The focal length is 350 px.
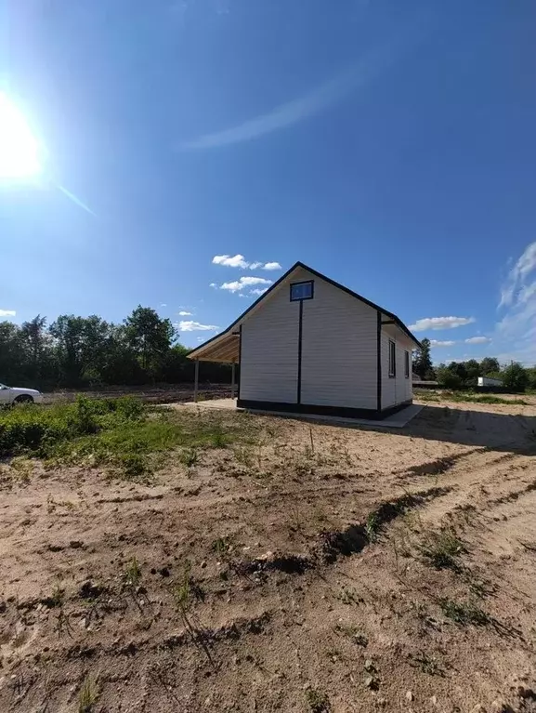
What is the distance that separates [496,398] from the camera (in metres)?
23.3

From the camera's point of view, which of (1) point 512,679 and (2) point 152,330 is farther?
(2) point 152,330

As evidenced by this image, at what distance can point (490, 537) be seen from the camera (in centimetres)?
364

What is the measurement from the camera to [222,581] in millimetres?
2658

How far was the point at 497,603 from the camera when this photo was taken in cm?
257

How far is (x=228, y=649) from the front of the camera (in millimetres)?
2066

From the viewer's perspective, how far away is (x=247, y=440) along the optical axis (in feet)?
25.5

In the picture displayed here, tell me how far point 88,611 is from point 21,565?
0.93 meters

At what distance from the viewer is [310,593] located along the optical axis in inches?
102

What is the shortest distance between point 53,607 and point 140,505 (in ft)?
5.39

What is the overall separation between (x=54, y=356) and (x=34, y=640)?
39.9 metres

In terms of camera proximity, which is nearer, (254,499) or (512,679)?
(512,679)

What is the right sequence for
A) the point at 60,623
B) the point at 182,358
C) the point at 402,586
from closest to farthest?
the point at 60,623
the point at 402,586
the point at 182,358

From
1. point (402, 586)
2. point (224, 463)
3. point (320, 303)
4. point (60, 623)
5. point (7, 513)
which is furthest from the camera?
point (320, 303)

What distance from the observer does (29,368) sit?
1326 inches

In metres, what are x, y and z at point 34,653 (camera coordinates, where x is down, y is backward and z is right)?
(1.71, -2.00, -1.34)

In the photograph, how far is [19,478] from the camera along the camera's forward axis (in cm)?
507

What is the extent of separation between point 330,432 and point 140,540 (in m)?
6.84

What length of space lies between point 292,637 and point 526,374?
41951 mm

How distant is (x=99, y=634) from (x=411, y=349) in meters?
20.2

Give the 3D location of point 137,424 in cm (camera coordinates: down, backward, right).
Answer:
(179, -920, -347)

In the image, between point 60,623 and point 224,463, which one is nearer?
point 60,623

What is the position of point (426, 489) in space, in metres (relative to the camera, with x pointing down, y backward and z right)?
(1.87, -4.90, 2.24)
